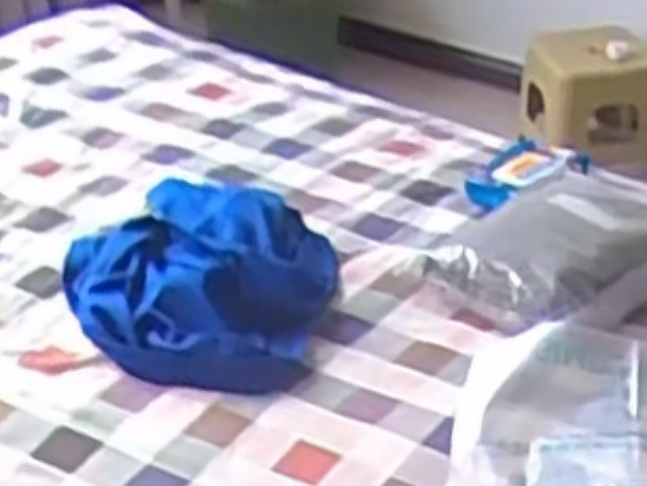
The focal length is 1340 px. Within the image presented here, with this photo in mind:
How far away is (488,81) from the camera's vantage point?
2688mm

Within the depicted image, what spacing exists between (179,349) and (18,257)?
0.248m

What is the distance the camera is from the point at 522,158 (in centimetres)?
154.8

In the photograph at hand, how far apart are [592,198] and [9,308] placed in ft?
1.989

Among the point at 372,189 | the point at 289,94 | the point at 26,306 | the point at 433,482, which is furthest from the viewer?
the point at 289,94

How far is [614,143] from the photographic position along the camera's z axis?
2640 mm

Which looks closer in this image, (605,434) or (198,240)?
(605,434)

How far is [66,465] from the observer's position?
1.216 metres

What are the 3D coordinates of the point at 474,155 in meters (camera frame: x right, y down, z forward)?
(0.177, -0.103, 1.581)

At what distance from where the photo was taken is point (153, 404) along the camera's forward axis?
126.5 cm

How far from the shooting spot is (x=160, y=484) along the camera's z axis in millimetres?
1193

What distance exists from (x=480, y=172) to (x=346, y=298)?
26.2 centimetres

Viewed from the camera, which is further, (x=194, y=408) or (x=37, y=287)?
(x=37, y=287)

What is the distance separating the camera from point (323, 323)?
1363 mm

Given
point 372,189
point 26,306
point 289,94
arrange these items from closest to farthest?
point 26,306, point 372,189, point 289,94

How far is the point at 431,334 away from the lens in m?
1.344

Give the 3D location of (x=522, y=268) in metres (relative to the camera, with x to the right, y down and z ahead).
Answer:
(0.199, 0.026, 1.337)

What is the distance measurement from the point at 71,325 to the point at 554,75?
1238mm

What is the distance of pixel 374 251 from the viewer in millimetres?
1457

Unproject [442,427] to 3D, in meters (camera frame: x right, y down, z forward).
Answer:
(0.108, 0.169, 1.228)

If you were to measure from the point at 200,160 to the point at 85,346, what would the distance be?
1.113ft

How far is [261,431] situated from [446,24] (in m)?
1.450

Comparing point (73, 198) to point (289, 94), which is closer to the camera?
point (73, 198)
